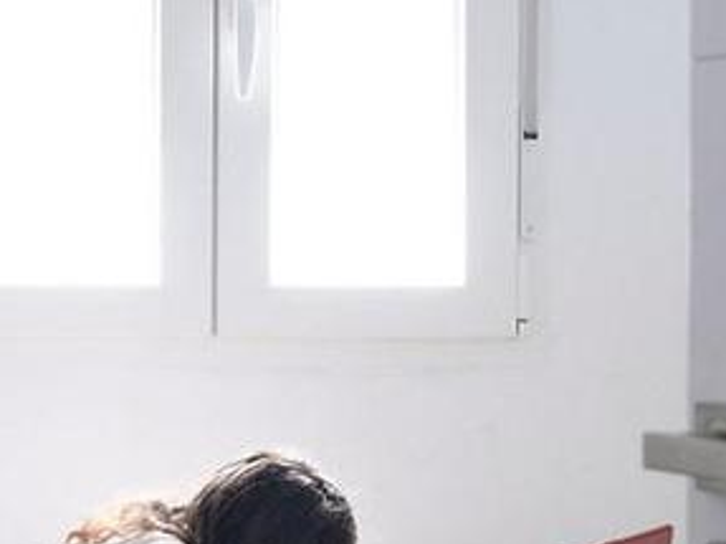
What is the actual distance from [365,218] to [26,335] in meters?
0.58

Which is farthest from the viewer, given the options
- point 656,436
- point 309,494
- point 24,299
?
point 24,299

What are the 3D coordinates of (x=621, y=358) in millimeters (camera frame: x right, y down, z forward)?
(415, 140, 3162)

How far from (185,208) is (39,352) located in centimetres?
33

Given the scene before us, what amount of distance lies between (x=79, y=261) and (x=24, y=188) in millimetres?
149

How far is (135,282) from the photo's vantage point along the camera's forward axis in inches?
120

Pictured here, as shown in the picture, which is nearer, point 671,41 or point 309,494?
point 309,494

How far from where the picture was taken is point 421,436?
311 centimetres

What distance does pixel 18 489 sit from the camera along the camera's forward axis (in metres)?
3.03

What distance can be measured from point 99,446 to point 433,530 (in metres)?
0.56

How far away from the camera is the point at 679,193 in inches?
125

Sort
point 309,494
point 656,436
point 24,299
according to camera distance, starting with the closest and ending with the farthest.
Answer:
point 656,436 < point 309,494 < point 24,299

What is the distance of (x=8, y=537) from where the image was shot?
3.03 m

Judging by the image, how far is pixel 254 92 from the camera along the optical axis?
9.94 ft

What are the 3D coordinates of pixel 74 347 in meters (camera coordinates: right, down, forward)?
(-0.47, 0.12, 3.04)

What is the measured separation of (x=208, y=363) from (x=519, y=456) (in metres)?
0.53

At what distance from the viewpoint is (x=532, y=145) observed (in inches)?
123

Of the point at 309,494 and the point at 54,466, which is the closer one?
the point at 309,494

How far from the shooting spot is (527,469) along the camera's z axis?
3136 mm

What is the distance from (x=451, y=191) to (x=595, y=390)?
401 mm

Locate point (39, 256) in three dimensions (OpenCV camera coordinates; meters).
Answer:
(-0.52, -0.02, 3.03)

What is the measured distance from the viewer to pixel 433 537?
3119mm

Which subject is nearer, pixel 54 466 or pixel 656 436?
pixel 656 436
